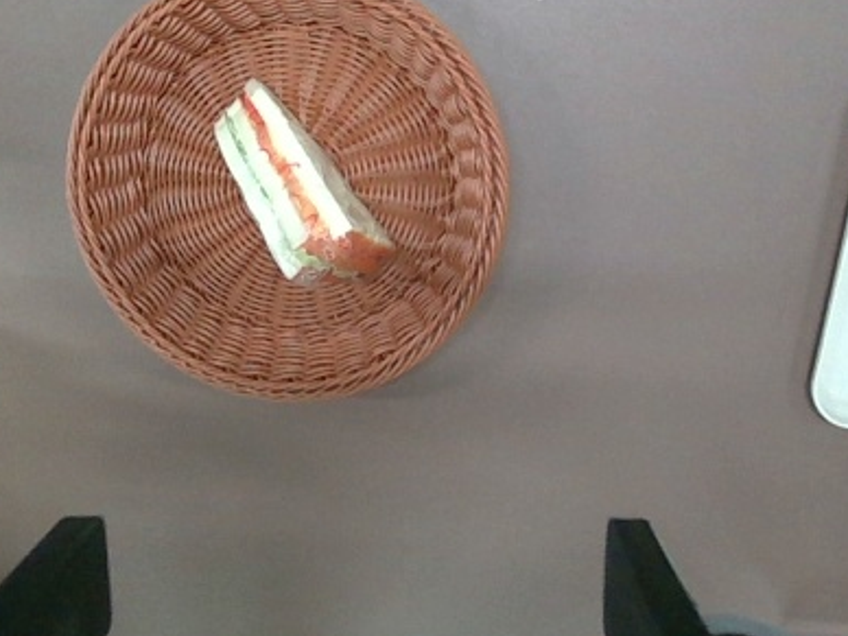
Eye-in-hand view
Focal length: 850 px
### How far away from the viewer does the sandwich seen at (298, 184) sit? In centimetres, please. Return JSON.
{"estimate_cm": 51.1}

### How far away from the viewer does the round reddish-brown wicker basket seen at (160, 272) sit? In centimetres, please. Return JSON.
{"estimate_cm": 60.8}

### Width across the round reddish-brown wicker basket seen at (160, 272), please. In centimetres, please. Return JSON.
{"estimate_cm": 29.1}

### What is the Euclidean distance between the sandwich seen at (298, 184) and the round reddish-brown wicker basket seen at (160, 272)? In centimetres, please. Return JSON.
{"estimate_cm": 15.8}

